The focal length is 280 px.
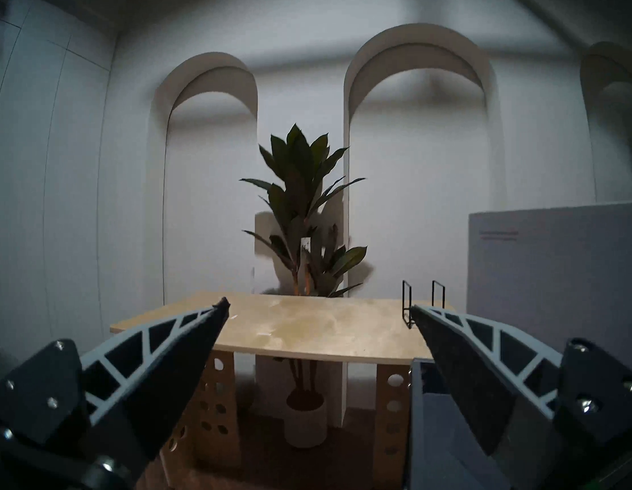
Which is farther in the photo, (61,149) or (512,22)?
(61,149)

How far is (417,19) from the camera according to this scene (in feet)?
4.17

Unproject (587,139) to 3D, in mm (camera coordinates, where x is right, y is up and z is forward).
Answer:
(1377, 522, 1097)

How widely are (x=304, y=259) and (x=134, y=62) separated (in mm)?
1858

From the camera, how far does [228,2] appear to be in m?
1.51

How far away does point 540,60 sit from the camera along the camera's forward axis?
1.13 m

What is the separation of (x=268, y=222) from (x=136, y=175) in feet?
3.22

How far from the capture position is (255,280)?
4.986 ft

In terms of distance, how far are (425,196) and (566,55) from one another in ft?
3.69

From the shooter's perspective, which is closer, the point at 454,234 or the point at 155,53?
the point at 454,234

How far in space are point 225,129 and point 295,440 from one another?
1.83 metres

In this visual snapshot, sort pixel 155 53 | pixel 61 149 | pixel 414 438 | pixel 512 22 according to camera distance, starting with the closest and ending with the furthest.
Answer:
pixel 414 438
pixel 512 22
pixel 61 149
pixel 155 53

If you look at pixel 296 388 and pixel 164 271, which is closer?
pixel 296 388

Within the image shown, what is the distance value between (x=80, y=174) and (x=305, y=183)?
1556mm

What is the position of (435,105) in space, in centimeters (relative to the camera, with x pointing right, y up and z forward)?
(67.6, 79.3, 145.0)

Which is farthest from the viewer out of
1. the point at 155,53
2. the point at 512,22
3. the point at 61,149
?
the point at 155,53

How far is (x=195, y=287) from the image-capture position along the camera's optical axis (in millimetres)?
1840

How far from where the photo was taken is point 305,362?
1384 millimetres

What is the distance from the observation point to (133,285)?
5.676ft

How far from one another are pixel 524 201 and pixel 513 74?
2.179 ft

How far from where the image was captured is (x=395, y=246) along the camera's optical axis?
154.0 centimetres

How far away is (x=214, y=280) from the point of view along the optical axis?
1.80m

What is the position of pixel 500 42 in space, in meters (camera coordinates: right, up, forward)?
(0.965, 1.059, 1.178)
